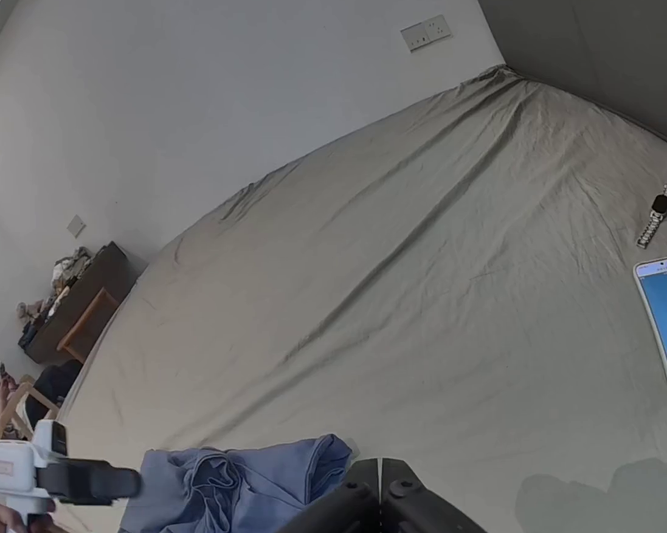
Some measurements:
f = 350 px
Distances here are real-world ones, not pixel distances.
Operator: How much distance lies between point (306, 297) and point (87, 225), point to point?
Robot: 200.2 cm.
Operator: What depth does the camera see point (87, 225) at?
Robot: 184.5 cm.
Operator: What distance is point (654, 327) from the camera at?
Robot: 21.9 cm.
